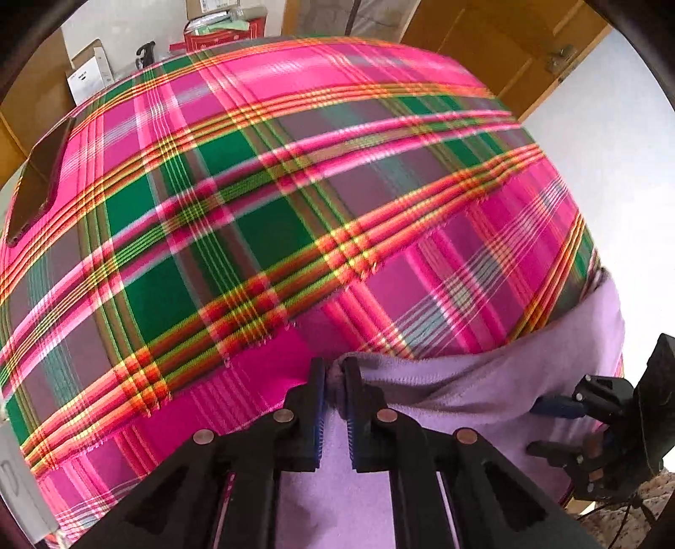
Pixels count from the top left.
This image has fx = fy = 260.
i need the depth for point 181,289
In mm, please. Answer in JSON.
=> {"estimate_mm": 125}
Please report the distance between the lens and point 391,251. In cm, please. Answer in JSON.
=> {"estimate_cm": 15.9}
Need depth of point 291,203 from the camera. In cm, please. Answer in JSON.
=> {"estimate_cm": 15.2}
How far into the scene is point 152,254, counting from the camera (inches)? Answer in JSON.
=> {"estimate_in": 4.9}
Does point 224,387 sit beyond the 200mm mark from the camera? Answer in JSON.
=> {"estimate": false}
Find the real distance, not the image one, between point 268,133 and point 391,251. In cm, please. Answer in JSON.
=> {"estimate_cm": 12.7}
